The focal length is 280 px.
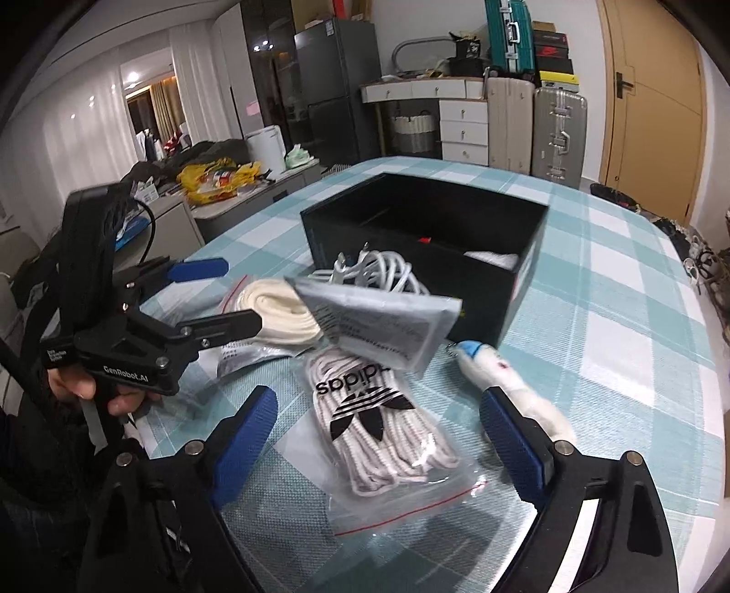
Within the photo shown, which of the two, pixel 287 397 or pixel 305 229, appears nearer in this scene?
pixel 287 397

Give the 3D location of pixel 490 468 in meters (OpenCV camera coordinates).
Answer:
(0.061, 0.083, 0.129)

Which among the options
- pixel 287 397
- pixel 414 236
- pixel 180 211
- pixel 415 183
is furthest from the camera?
pixel 180 211

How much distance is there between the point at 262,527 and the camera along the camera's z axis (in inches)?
4.46

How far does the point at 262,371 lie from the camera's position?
194 millimetres

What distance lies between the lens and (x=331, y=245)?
21.7 cm

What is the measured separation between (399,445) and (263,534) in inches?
3.75

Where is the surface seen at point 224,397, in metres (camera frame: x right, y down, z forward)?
(-0.115, 0.060, 0.180)

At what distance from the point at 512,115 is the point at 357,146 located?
128.0 centimetres

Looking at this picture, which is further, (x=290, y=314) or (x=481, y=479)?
(x=290, y=314)

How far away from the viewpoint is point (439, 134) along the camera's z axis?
1.769m

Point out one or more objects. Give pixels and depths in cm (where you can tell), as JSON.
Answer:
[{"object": "grey packet", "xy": [379, 329], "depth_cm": 13.9}, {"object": "teal-and-white checked cloth", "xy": [616, 283], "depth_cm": 21.8}, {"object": "small white plush toy", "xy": [507, 383]}, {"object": "coiled white cable", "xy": [383, 274]}, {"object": "black open box", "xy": [424, 237]}]

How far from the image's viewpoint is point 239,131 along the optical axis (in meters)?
2.554

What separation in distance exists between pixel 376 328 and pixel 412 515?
9.4cm

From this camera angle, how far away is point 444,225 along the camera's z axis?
26.9 cm

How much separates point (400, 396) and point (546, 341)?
0.124 metres

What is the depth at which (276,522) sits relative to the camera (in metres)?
0.116

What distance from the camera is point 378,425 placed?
135 millimetres
